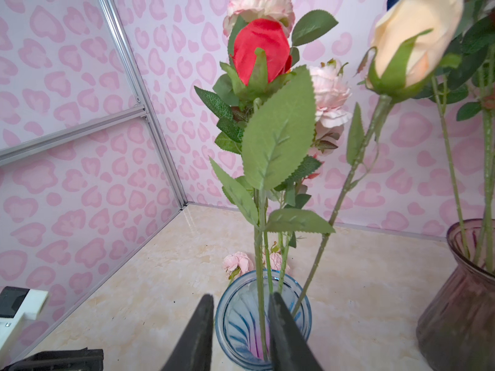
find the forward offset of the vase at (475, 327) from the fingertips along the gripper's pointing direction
About 8.4 cm.
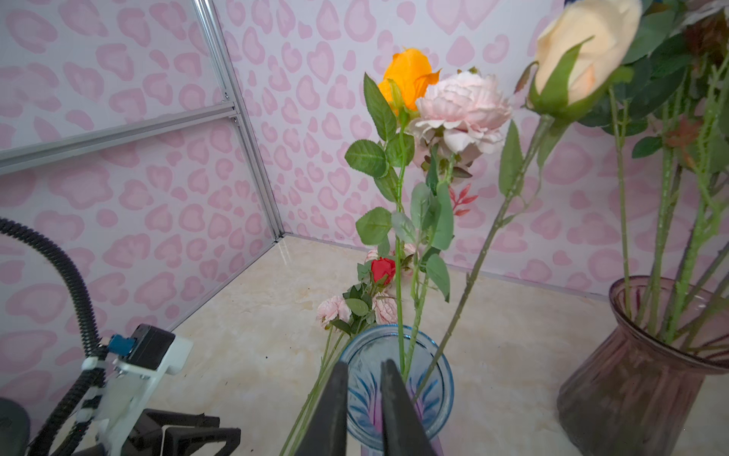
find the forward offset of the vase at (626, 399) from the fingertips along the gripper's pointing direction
About 9.6 cm.
